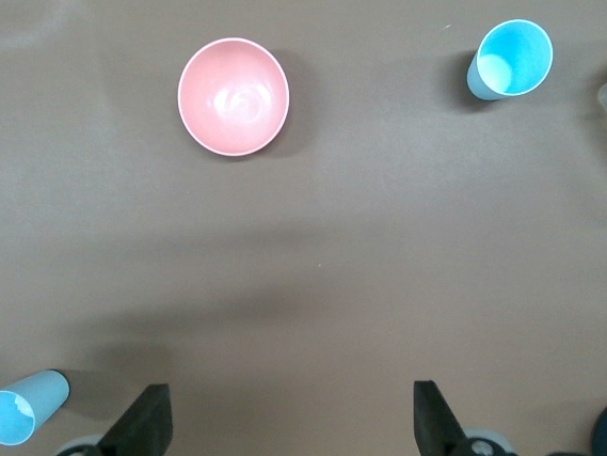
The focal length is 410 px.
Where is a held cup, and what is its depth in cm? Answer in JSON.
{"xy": [22, 407], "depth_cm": 57.2}
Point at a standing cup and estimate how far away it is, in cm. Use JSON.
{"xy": [509, 60], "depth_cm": 48.5}
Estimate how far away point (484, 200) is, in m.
0.52
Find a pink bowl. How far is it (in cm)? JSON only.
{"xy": [234, 94], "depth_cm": 51.3}
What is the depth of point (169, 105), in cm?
53.6
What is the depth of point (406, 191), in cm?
52.6
